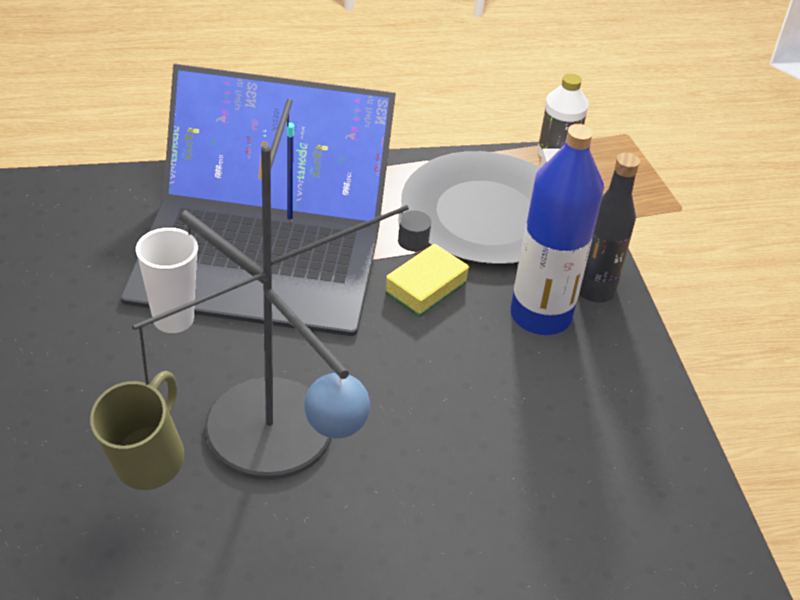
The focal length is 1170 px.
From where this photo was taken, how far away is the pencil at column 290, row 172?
about 131 centimetres
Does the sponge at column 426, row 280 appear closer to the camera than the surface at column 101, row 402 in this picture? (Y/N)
N
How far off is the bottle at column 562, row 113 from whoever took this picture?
about 182 centimetres
